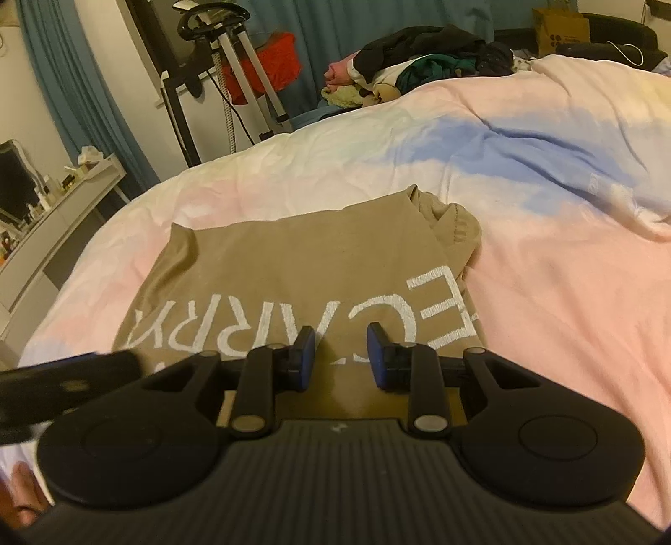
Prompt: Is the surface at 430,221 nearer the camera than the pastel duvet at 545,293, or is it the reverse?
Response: The pastel duvet at 545,293

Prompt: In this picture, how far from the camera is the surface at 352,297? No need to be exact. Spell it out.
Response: Sixteen centimetres

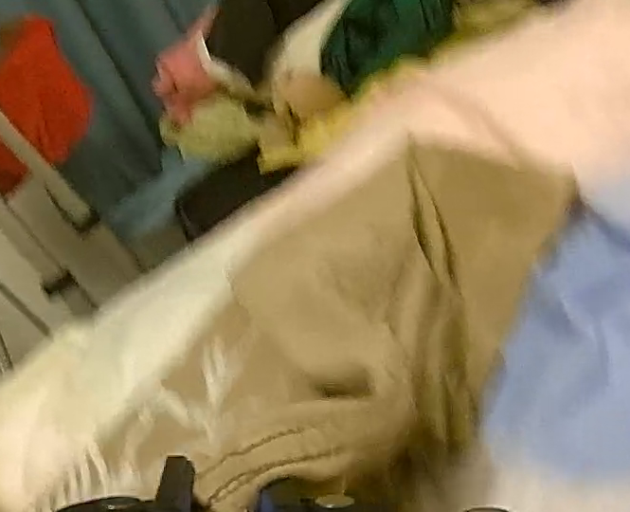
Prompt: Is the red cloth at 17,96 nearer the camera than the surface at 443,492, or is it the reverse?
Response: The surface at 443,492

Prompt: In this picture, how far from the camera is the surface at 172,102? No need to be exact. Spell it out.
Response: One hundred sixteen centimetres

